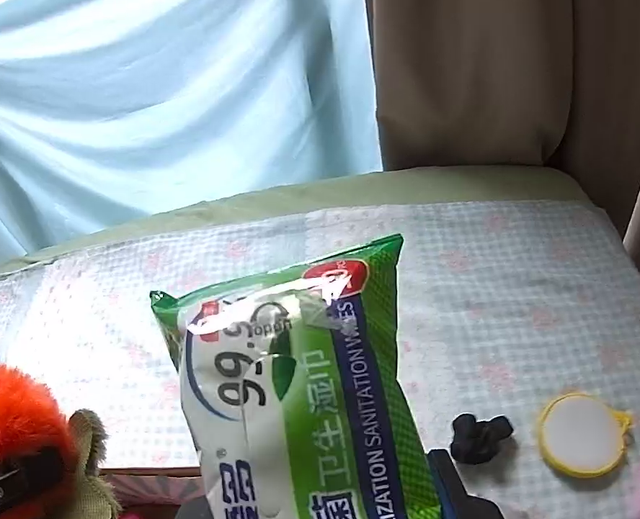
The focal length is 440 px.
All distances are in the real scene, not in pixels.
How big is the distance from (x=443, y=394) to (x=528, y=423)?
111 millimetres

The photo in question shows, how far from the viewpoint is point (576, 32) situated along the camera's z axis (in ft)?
2.097

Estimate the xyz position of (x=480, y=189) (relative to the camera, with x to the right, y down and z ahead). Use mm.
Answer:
(295, -140, 788)

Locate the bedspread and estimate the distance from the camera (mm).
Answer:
(552, 290), 584 mm

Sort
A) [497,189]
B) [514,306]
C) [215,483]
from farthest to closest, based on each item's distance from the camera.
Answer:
[497,189], [514,306], [215,483]

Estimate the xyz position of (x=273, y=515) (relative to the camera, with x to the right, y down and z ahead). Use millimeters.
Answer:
(-10, 49, 76)

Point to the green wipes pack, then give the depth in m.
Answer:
[307, 434], 0.085 m

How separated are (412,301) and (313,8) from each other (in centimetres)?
67.3

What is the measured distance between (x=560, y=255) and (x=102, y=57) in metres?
1.032

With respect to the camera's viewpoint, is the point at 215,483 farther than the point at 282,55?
No

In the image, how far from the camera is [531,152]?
2.682ft

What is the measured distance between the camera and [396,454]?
3.35 inches

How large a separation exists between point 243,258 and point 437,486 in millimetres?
682

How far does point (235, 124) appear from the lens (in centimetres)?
102.9

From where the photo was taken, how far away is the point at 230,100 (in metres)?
0.987

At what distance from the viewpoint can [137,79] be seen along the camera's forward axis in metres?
0.927

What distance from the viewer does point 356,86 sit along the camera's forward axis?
3.182 feet

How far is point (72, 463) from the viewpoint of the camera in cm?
14.6

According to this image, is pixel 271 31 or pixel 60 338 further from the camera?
pixel 271 31
